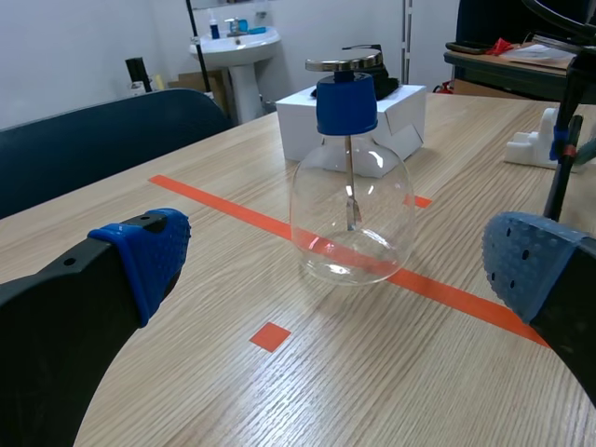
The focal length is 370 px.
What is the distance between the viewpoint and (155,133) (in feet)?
1.958

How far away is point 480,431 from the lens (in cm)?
17.5

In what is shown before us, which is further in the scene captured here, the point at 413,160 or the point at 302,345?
the point at 413,160

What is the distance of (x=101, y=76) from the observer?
1699 mm

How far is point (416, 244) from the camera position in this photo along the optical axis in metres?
0.308

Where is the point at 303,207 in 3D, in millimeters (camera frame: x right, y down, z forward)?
(1, -15, 246)

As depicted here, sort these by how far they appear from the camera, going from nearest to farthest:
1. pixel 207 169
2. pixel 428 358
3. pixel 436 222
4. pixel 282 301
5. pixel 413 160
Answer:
pixel 428 358 → pixel 282 301 → pixel 436 222 → pixel 413 160 → pixel 207 169

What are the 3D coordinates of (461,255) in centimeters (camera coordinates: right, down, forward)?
(12.7, 2.0, 29.0)

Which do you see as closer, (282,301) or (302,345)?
(302,345)

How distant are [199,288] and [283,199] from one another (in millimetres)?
149

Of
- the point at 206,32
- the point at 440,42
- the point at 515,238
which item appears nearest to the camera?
the point at 515,238

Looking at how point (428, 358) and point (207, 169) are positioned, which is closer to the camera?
point (428, 358)

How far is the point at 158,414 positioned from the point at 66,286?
0.164m

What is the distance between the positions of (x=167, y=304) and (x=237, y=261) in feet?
0.219

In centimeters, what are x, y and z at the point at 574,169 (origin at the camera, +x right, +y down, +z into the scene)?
(29.7, -6.7, 39.4)

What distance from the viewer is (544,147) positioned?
0.403 metres

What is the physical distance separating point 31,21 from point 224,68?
1149 mm

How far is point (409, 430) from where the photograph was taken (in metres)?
0.179

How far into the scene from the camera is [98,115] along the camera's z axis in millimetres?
555

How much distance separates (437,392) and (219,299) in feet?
0.522

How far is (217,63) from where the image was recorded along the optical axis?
2.168 m

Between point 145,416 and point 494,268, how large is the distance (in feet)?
0.630

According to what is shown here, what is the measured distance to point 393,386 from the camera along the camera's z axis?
20.0 cm
